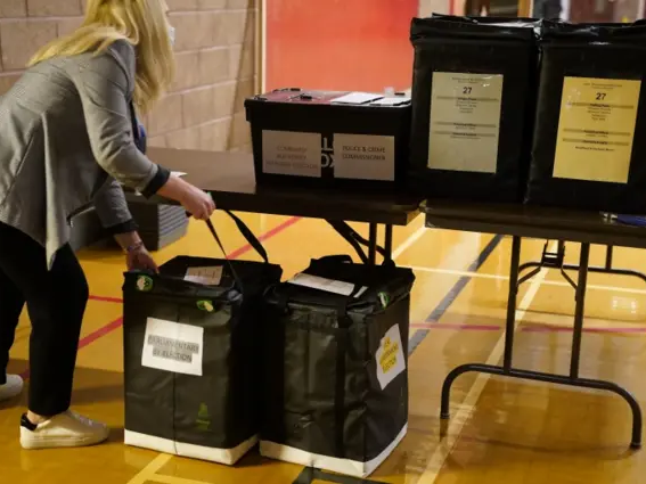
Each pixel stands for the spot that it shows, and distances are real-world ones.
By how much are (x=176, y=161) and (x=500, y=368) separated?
1.22 m

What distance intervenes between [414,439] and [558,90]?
1.04 m

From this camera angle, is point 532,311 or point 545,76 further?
point 532,311

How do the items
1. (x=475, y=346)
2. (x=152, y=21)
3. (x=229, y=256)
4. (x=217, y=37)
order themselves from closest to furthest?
(x=152, y=21) → (x=475, y=346) → (x=229, y=256) → (x=217, y=37)

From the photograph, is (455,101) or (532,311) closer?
(455,101)

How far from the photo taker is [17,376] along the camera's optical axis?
292 cm

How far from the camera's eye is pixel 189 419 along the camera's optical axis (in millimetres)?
2437

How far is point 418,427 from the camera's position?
8.87 ft

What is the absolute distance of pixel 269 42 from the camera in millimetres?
6107

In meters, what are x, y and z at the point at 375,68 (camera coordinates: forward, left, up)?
(7.00, -0.40, 1.31)

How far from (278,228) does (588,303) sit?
5.86 ft

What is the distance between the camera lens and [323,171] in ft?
8.48

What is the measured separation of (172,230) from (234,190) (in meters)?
2.12

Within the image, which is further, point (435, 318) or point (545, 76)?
point (435, 318)

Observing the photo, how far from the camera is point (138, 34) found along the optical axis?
7.37 ft

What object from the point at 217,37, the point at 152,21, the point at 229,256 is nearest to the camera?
the point at 152,21

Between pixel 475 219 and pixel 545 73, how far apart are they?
1.34ft

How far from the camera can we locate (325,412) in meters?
2.37

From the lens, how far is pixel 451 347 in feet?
11.0

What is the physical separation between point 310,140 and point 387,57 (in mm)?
4735

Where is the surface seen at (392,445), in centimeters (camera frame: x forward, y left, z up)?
(252, -19, -56)

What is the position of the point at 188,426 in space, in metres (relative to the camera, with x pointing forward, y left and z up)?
(2.44, 0.35, -0.49)

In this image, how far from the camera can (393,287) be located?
242 centimetres
